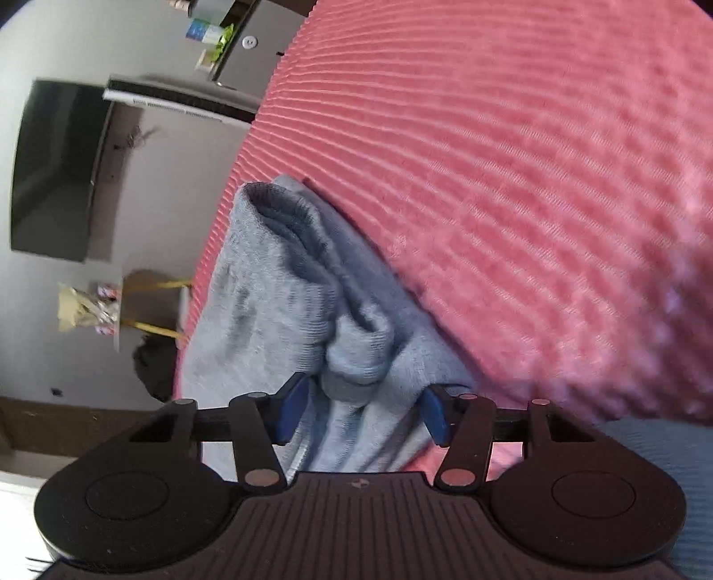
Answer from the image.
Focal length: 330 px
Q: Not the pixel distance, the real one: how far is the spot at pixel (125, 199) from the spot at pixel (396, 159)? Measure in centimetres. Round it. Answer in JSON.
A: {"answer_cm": 208}
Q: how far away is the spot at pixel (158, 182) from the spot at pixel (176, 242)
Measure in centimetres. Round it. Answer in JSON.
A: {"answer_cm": 42}
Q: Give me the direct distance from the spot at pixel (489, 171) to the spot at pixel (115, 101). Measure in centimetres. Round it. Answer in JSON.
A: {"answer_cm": 197}
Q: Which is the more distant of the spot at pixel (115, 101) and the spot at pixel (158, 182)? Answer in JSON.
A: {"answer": "spot at pixel (158, 182)"}
